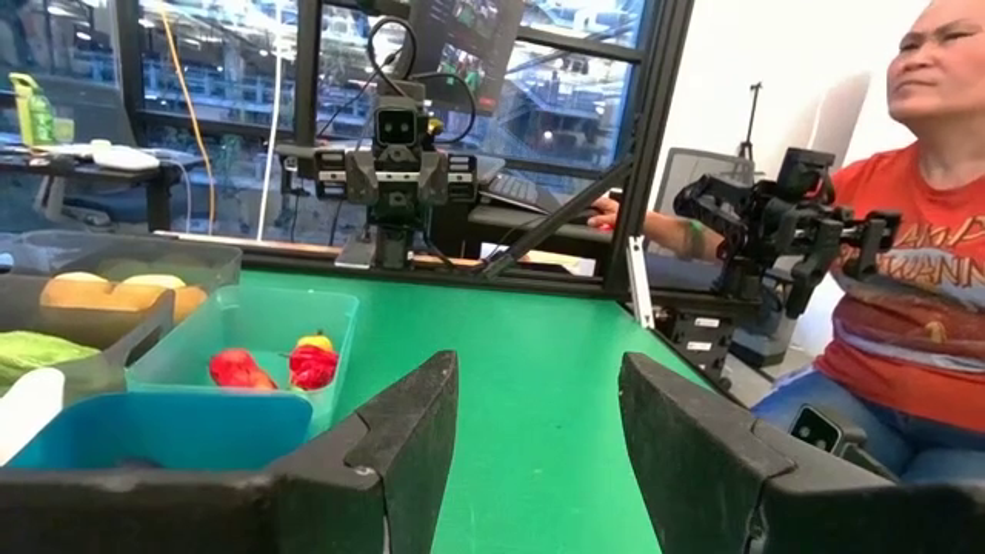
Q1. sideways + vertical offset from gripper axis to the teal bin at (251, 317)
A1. Left: 24.7 centimetres, then down: 13.9 centimetres

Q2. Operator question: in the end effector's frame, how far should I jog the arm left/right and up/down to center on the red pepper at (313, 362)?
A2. Left: 16.5 centimetres, then down: 15.0 centimetres

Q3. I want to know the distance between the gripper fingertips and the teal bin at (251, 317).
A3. 44.1 centimetres

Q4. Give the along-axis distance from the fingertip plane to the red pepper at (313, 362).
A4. 27.2 centimetres

